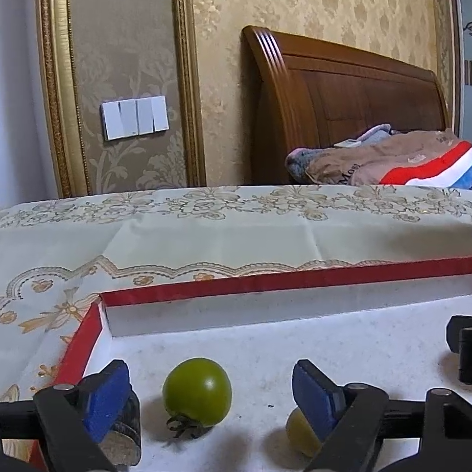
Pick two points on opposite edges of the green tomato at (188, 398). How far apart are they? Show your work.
Physical size ≈ 3.3 cm
Endpoints: (163, 403), (232, 391)
Size in pixels = √((232 − 163)² + (403 − 391)²) = 70 px
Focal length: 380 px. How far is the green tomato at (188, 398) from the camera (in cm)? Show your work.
Depth = focal length × physical size ÷ size in pixels = 380 × 3.3 ÷ 70 = 17.9 cm
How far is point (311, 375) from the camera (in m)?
0.12
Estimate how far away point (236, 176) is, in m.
1.18
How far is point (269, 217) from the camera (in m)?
0.44
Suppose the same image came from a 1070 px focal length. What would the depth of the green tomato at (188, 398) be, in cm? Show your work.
Depth = focal length × physical size ÷ size in pixels = 1070 × 3.3 ÷ 70 = 50.4 cm
